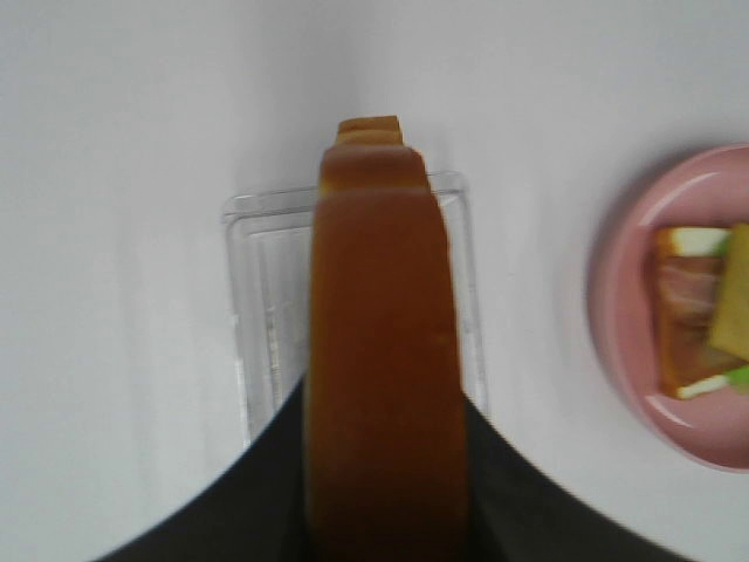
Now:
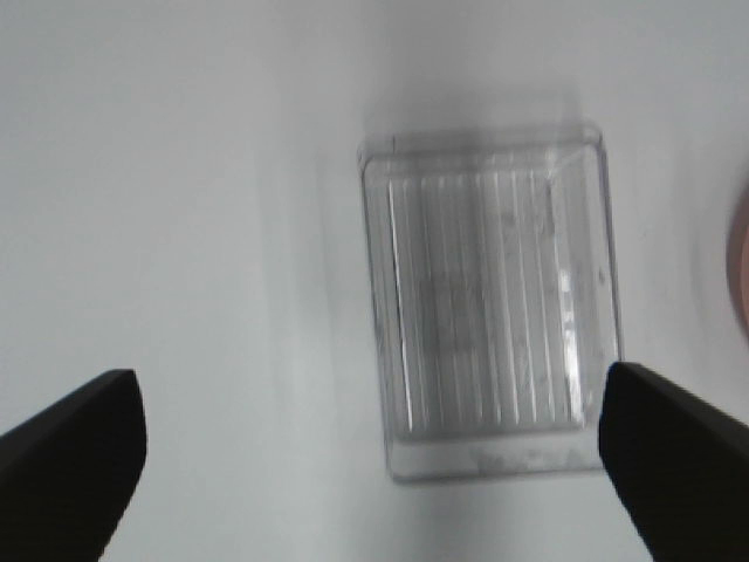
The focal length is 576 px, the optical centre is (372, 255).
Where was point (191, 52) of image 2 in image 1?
[31, 107]
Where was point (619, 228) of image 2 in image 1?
[487, 273]
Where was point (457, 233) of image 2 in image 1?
hidden
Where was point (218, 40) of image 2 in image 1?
[62, 94]
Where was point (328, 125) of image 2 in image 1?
[190, 182]
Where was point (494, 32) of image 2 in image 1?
[358, 85]
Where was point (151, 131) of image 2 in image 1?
out of view
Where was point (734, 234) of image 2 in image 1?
[591, 273]
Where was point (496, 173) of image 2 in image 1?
hidden
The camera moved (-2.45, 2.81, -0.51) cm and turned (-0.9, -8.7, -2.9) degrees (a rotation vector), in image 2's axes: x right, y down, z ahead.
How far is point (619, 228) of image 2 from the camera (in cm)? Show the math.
In image 1: (487, 273)
Lens distortion: small
With the camera's turn undone = (487, 273) rotated by (0.9, 8.7, 2.9) degrees = (581, 273)
Shift in y = 273 − 228 = 45 px
Pixels from centre = 273 − 255 = 18 px
Depth = (focal length × move down − pixels from centre × move ahead) / shift = (576 × 2.81 − 18 × (-0.51)) / 45 = (1618.56 − (-9.18)) / 45 = 1627.74 / 45 = 36.2 cm
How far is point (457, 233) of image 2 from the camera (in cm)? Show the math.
In image 1: hidden, so can't triangulate
Estimated depth ≈ 36.2 cm
